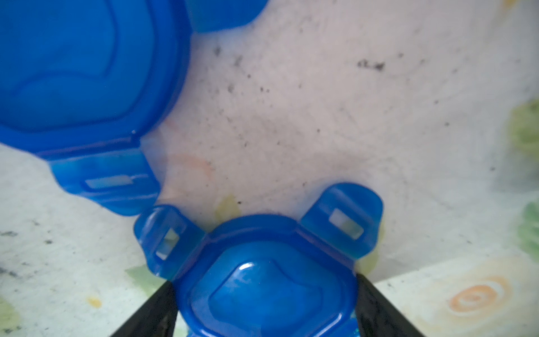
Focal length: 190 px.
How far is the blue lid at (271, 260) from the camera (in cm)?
8.3
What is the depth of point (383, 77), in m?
0.06
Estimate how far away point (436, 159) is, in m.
0.07
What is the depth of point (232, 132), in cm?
6.8
